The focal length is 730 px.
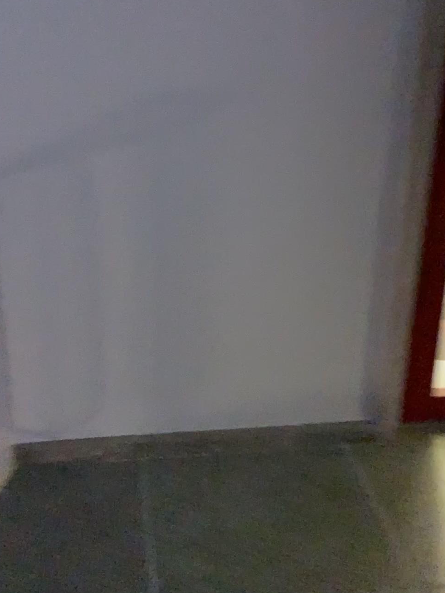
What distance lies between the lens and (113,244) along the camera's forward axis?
2.14 meters

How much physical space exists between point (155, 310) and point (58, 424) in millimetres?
491

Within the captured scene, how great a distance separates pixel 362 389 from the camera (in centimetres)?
243

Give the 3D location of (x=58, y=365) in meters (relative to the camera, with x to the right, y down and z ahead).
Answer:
(-0.50, 0.21, 2.26)

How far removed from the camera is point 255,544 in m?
2.00

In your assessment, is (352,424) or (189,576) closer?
(189,576)

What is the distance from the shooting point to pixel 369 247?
2267mm

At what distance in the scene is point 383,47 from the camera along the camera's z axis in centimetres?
203

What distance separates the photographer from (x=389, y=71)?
2061 mm

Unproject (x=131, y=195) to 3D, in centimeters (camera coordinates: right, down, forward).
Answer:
(-26, -29, 209)

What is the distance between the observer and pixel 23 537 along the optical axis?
2.01 m

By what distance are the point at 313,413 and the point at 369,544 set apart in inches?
21.1

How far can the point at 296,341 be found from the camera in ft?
7.70

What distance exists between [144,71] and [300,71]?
43 cm

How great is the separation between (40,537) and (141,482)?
344 mm

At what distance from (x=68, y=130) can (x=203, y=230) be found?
476 millimetres

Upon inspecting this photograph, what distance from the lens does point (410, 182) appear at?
2204mm

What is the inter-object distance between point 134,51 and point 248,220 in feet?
1.89

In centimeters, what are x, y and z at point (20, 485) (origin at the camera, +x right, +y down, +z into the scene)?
(-60, 57, 222)
